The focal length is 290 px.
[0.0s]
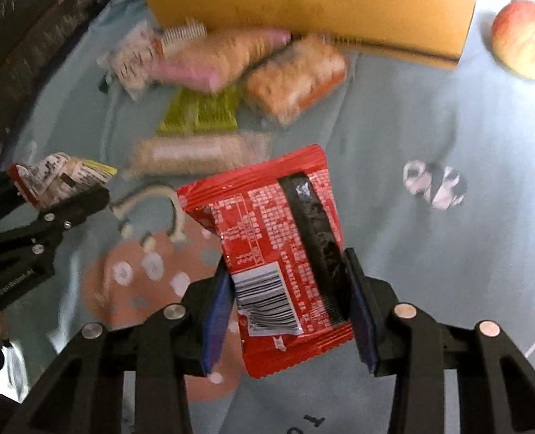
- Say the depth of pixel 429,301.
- Close to 154 mm.
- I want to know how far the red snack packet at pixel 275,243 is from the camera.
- Depth: 105 mm.
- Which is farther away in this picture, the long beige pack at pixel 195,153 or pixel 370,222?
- The long beige pack at pixel 195,153, I'd say.
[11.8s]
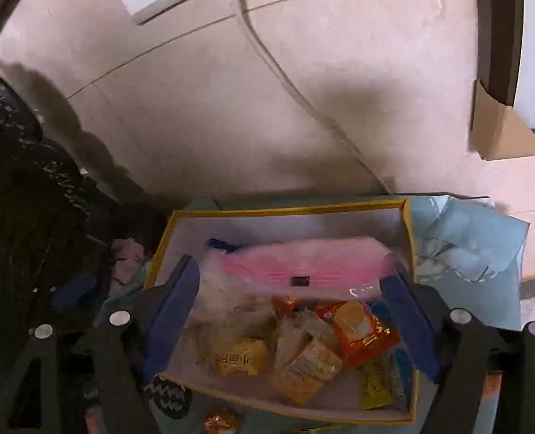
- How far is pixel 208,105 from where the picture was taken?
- It's about 335 mm away.
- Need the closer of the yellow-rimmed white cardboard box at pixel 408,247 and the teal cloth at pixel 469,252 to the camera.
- Pretty sure it's the yellow-rimmed white cardboard box.
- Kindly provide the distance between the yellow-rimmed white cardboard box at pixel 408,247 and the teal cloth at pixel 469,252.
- It comes to 132 mm.
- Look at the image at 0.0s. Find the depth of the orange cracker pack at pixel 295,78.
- It's 200 mm away.
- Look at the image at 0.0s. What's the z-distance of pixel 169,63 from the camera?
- Close to 205 mm.
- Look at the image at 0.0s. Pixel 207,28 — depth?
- Somewhere near 256 mm.
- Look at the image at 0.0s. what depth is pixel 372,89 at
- The camera is 212 mm from pixel 372,89.
